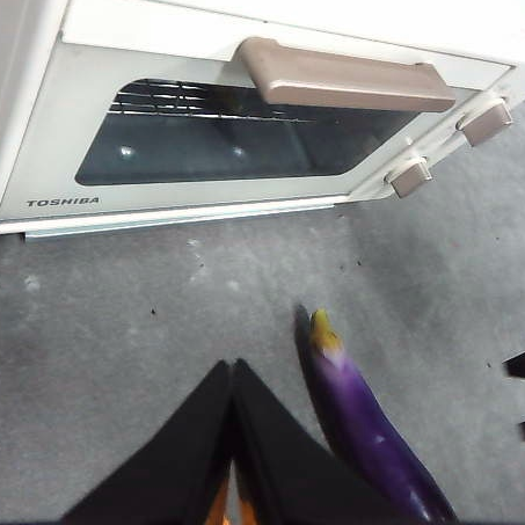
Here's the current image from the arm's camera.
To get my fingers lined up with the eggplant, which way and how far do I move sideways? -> 9.1 cm to the right
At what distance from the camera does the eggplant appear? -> 37.1 cm
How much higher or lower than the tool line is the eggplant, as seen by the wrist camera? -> 18.5 cm down
